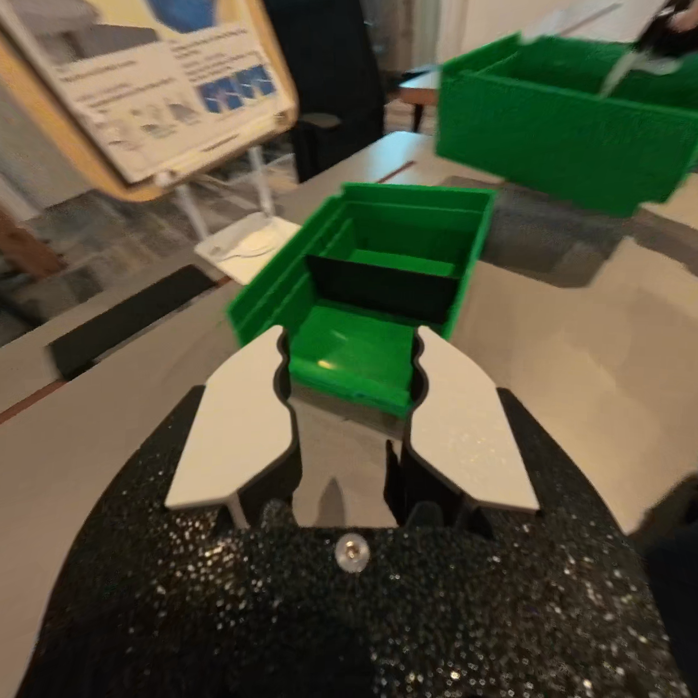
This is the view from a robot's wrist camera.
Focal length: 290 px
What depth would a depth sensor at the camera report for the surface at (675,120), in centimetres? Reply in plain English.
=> Maybe 26.0 centimetres.
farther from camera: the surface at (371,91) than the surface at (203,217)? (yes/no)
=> no
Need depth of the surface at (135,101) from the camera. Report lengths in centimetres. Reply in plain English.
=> The depth is 34.0 centimetres.
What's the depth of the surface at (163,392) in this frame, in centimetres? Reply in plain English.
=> 36.8 centimetres.
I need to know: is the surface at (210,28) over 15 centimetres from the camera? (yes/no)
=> yes
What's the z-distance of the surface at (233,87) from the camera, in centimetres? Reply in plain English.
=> Roughly 41.0 centimetres.
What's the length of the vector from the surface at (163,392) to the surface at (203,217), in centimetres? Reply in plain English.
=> That's roughly 224.0 centimetres.
